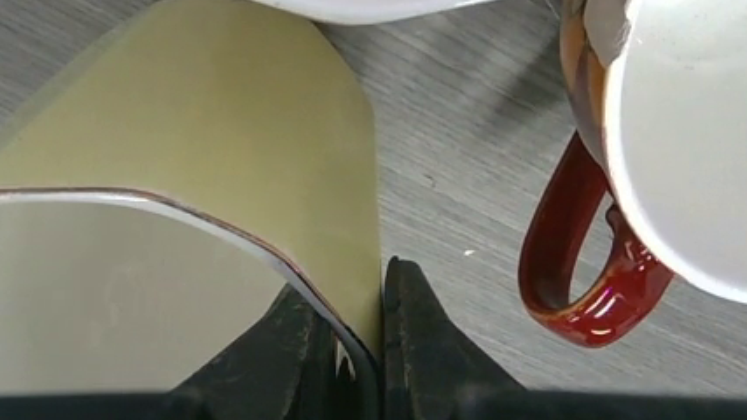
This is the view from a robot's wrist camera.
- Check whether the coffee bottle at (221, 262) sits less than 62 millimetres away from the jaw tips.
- not in the image
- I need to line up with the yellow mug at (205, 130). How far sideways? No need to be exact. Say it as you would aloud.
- left twenty-two millimetres
